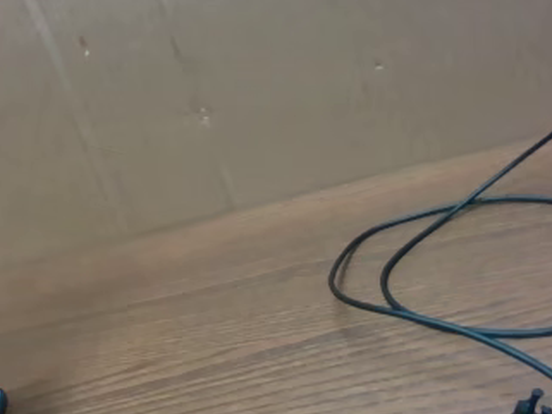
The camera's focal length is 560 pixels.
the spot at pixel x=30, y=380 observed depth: 0.462 m
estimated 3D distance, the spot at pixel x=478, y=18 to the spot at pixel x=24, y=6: 0.463 m
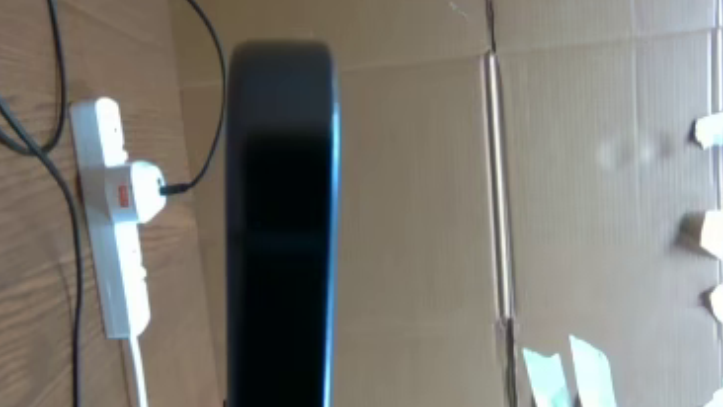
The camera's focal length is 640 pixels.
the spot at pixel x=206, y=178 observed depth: 0.926 m
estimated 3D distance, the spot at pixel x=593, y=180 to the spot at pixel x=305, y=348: 0.959 m
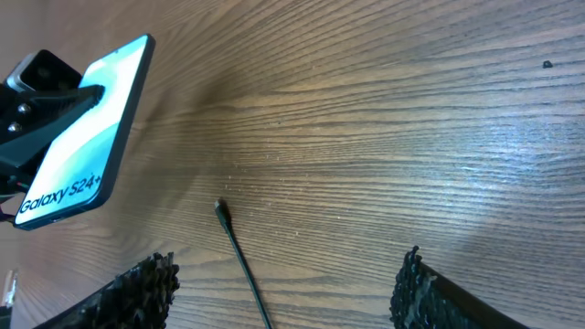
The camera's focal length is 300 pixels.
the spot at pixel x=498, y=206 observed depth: 0.178 m
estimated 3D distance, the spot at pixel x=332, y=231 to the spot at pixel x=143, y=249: 0.285 m
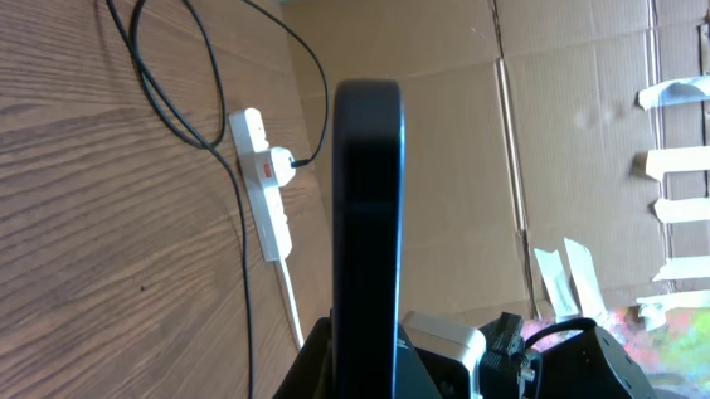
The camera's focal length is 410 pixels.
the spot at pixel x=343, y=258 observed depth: 0.062 m
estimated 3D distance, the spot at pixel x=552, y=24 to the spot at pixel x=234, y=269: 0.793 m
